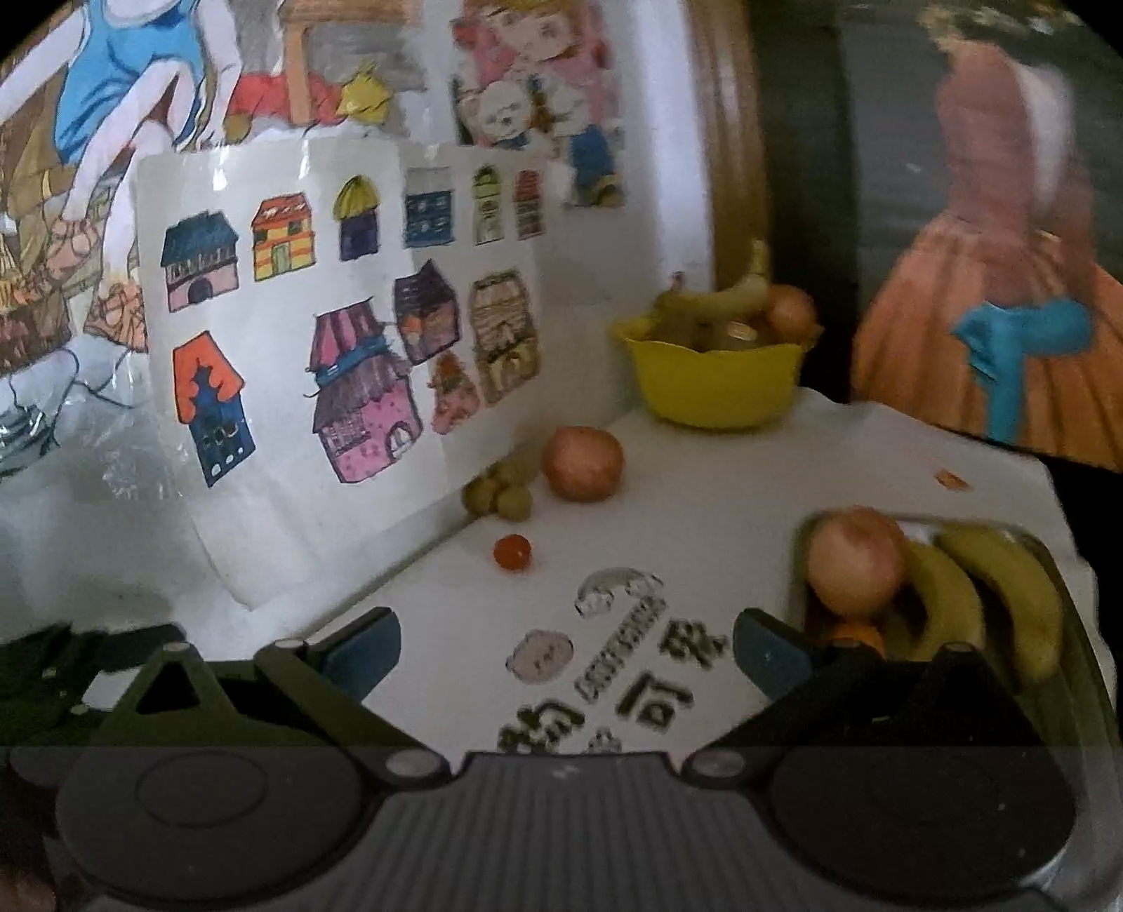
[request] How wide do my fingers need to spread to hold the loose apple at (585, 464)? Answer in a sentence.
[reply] It's about 0.067 m across.
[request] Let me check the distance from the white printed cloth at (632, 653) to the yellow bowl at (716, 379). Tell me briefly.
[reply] 0.278 m
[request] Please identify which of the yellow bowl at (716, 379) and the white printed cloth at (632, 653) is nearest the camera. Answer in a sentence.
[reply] The white printed cloth is the nearer one.
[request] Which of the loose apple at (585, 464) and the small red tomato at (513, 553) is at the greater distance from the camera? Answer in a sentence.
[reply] The loose apple, it's more distant.
